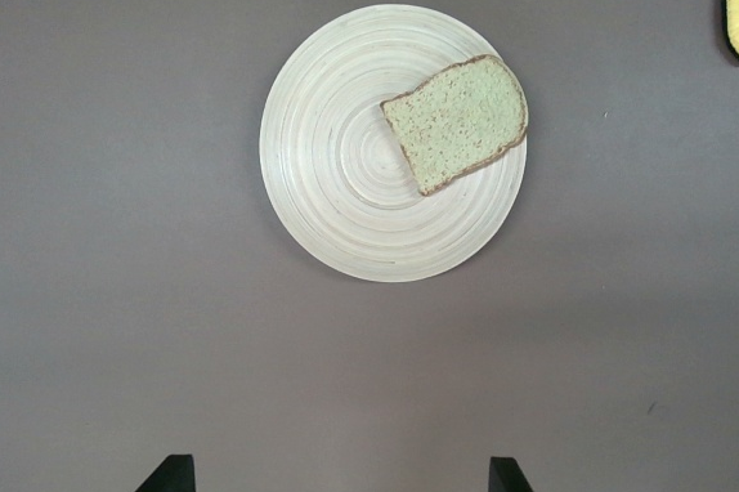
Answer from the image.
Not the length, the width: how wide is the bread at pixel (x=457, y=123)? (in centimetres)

Around 14 cm.

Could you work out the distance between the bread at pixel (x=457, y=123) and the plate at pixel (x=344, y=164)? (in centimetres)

Around 14 cm.

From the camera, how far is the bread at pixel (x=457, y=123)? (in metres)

Around 0.55 m.

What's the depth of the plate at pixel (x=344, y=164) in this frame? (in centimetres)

Around 60 cm.

